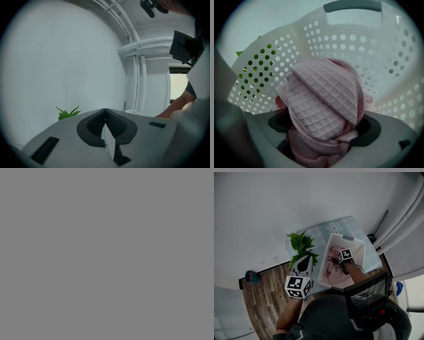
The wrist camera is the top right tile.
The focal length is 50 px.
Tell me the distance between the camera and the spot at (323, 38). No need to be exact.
approximately 295mm

